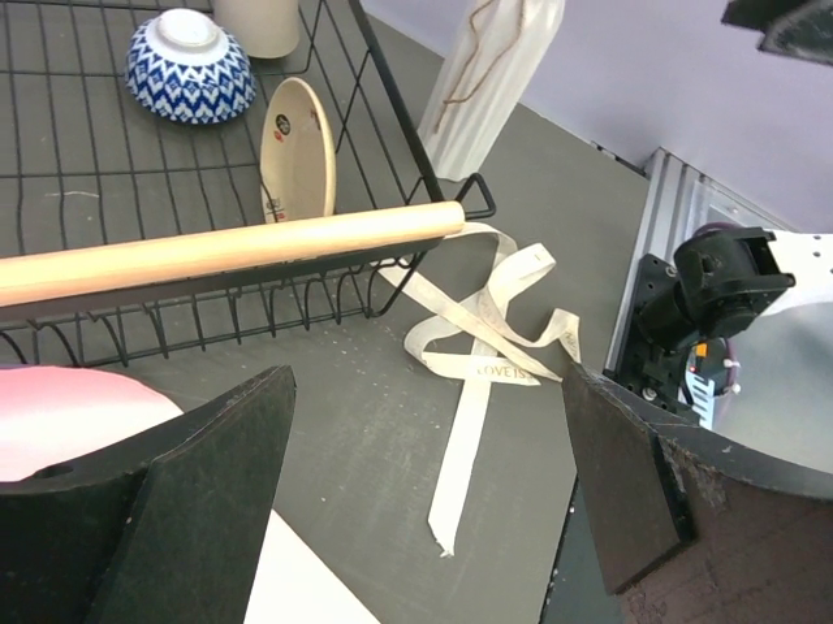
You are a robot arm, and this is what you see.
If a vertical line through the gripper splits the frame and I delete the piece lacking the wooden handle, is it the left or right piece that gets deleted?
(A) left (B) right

(B) right

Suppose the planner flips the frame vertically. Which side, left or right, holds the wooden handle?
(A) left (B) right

(A) left

